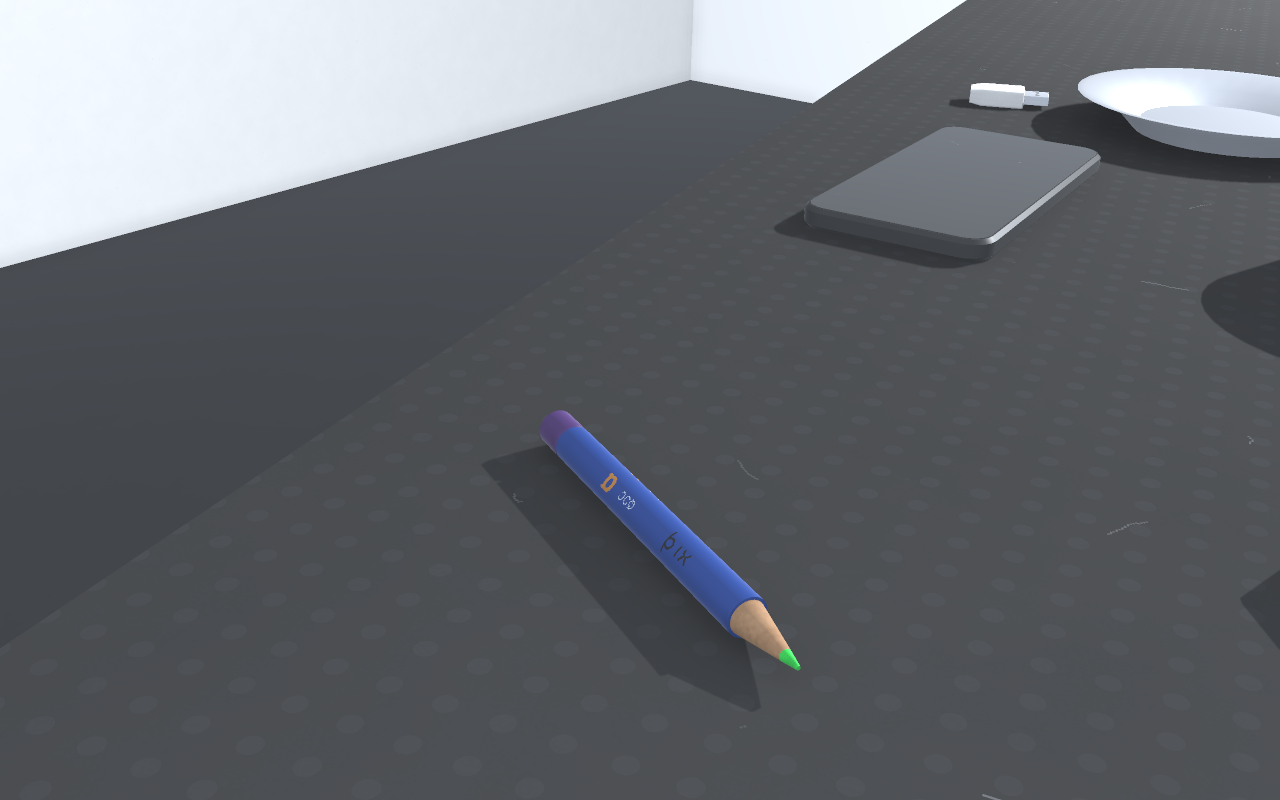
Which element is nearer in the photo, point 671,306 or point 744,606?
point 744,606

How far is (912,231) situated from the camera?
452 millimetres

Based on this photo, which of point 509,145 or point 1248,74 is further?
point 509,145

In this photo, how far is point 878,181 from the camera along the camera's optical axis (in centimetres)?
50.2

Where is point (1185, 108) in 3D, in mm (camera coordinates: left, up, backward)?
(-271, 145, -642)

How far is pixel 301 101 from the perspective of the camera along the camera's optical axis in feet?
11.40

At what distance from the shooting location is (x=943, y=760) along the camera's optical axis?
0.22 m

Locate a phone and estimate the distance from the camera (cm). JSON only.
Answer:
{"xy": [954, 192], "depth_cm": 49.1}

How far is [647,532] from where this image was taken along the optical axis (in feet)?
0.90

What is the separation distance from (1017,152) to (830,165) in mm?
78

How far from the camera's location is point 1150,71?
66.4 centimetres

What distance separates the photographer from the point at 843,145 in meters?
0.58

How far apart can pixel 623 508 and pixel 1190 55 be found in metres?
0.65

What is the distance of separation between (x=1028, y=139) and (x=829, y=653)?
14.97 inches

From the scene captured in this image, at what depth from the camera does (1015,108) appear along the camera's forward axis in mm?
650

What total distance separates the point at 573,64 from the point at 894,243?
400.7cm

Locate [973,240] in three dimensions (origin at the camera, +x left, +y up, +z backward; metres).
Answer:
(-0.115, 0.055, -0.443)

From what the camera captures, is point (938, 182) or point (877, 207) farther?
point (938, 182)
